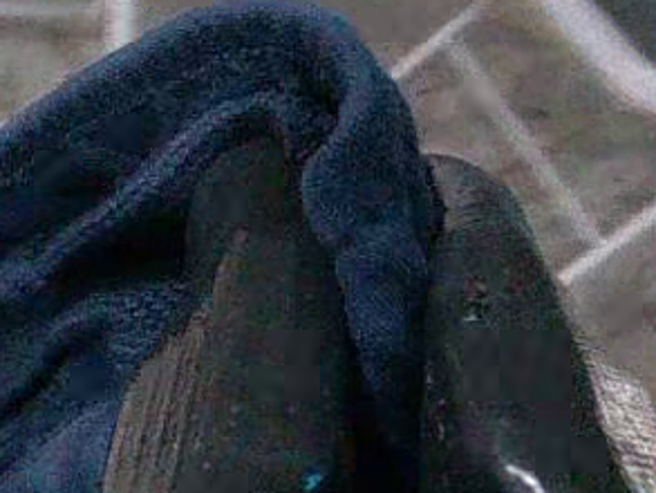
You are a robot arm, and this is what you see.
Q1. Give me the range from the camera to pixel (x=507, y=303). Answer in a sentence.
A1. The image puts pixel (x=507, y=303) at a depth of 65 millimetres.

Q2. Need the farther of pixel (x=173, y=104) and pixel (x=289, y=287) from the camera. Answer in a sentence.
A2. Of pixel (x=173, y=104) and pixel (x=289, y=287), the one with the larger depth is pixel (x=173, y=104).

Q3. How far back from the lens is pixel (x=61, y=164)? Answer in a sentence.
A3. Pixel (x=61, y=164) lies at roughly 98 millimetres from the camera.

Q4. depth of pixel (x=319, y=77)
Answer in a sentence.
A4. The distance from the camera to pixel (x=319, y=77) is 81 millimetres.

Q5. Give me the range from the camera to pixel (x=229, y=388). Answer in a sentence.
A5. Pixel (x=229, y=388) appears at a camera distance of 59 millimetres.

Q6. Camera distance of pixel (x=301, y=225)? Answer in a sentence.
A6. The image puts pixel (x=301, y=225) at a depth of 71 millimetres.

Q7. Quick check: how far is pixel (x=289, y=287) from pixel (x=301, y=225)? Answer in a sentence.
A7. Going straight from pixel (x=289, y=287) to pixel (x=301, y=225) covers 8 millimetres.

